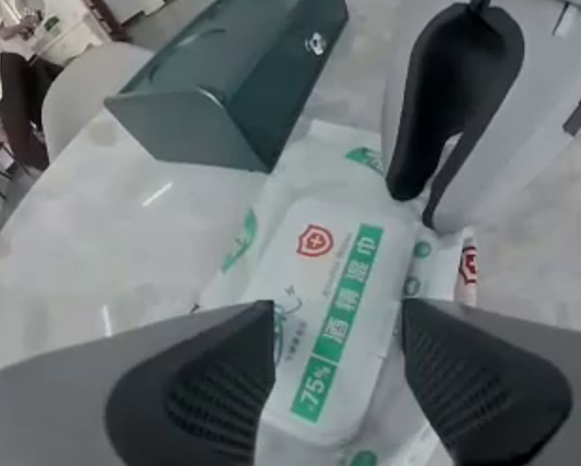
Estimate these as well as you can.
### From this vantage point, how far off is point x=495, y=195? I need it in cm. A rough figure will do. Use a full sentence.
In camera coordinates, point x=495, y=195 has a depth of 9 cm.

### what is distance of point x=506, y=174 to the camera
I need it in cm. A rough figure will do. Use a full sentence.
From the lens, point x=506, y=174 is about 8 cm away.

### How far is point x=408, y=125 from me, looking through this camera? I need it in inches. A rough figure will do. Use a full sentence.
In this image, the depth of point x=408, y=125 is roughly 4 in.

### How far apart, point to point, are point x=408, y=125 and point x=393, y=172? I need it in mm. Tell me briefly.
Straight-line distance, point x=408, y=125 to point x=393, y=172: 23 mm.

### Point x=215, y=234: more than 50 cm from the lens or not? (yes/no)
no

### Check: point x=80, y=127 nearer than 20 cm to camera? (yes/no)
no

